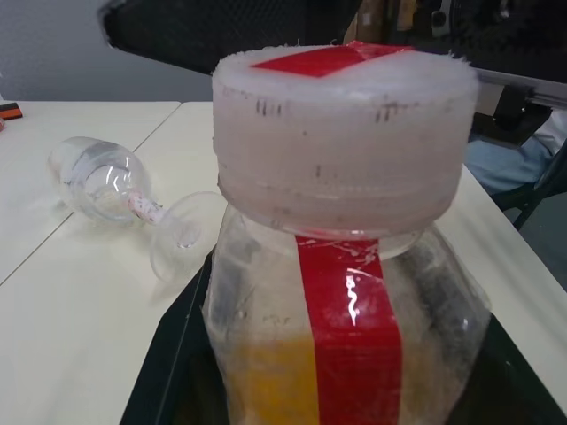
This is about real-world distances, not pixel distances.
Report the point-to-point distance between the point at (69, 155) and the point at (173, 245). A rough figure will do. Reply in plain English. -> Straight-line distance, the point at (69, 155) to the point at (173, 245): 118 mm.
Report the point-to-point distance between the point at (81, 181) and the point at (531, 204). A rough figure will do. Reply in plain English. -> Straight-line distance, the point at (81, 181) to the point at (531, 204): 1063 mm.
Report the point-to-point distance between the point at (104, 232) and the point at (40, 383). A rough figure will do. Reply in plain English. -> Straight-line distance, the point at (104, 232) to the point at (40, 383): 128 mm.
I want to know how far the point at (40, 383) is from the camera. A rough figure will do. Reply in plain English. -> The camera is separated from the point at (40, 383) by 186 mm.
